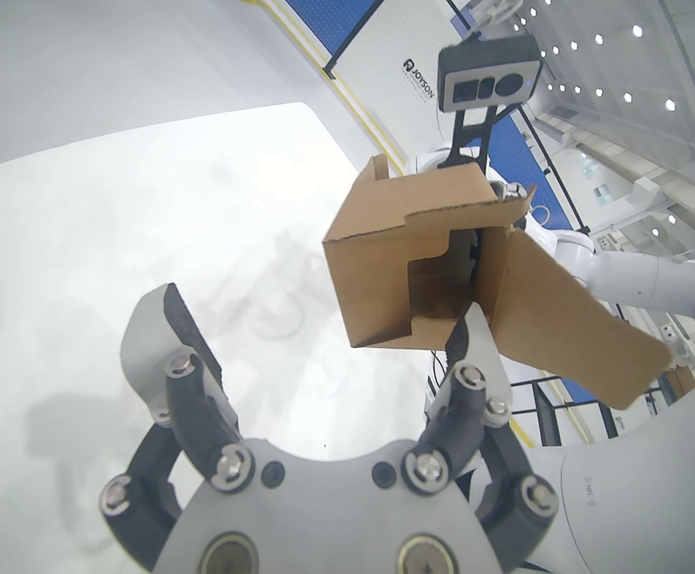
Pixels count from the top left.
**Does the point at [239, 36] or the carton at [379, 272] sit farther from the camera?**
the point at [239, 36]

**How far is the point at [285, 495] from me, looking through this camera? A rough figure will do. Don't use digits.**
five centimetres

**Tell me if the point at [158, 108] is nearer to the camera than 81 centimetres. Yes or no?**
no

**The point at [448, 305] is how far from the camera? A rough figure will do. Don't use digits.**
fifteen centimetres

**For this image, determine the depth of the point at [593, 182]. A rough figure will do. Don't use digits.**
three hundred eighty-one centimetres

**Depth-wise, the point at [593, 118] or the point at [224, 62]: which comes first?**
the point at [224, 62]

